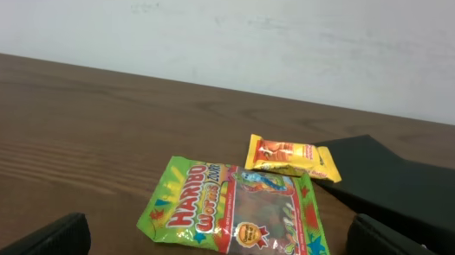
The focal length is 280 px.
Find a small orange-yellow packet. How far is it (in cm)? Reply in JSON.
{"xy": [294, 159], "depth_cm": 37.8}
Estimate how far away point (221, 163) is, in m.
0.391
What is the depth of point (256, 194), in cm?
32.1
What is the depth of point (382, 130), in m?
0.553
